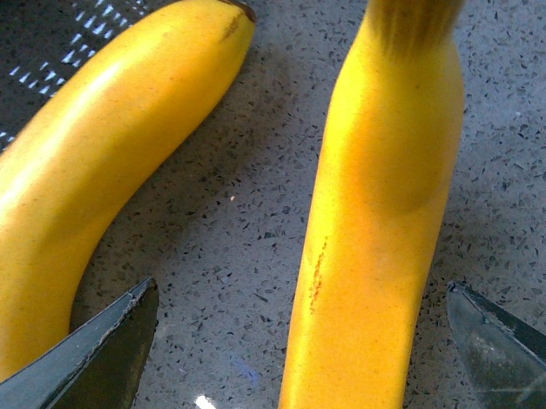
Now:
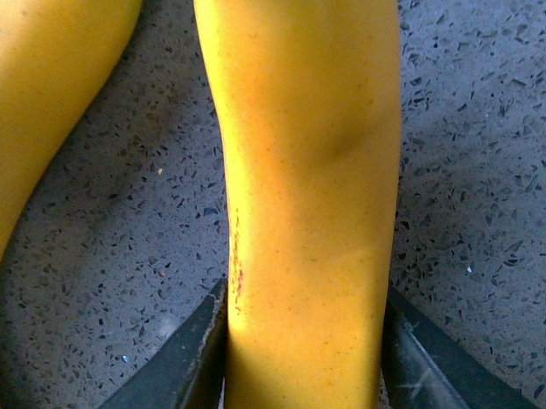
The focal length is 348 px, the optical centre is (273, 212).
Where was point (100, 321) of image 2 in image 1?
[165, 314]
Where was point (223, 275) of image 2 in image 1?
[274, 288]
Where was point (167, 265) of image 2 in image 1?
[229, 275]
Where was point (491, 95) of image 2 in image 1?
[497, 173]
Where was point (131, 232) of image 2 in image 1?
[202, 244]
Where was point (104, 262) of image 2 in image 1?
[176, 266]
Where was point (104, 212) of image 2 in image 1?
[181, 225]
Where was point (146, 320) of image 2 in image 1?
[205, 318]
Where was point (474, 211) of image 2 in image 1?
[476, 259]
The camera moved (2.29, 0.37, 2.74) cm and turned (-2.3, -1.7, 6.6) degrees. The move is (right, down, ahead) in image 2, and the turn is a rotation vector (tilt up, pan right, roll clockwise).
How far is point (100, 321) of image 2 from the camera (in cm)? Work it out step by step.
Match in image 1: (165, 314)
Lens distortion: small
With the camera's turn undone = (165, 314) rotated by (2.3, 1.7, -6.6) degrees = (189, 309)
Shift in x = 189 - 100 = 89 px
Pixels from centre = 189 - 273 = -84 px
Depth = (focal length * move right - pixels from centre * move ahead) / shift = (348 * 2.29 - (-84) * 2.74) / 89 = (796.92 - (-230.16)) / 89 = 1027.08 / 89 = 11.5 cm
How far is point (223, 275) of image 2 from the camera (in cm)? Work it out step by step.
Match in image 1: (274, 288)
Lens distortion: small
With the camera's turn undone = (274, 288) rotated by (2.3, 1.7, -6.6) degrees = (292, 272)
Shift in x = 292 - 223 = 69 px
Pixels from centre = 292 - 273 = 19 px
Depth = (focal length * move right - pixels from centre * move ahead) / shift = (348 * 2.29 - 19 * 2.74) / 69 = (796.92 - 52.06) / 69 = 744.86 / 69 = 10.8 cm
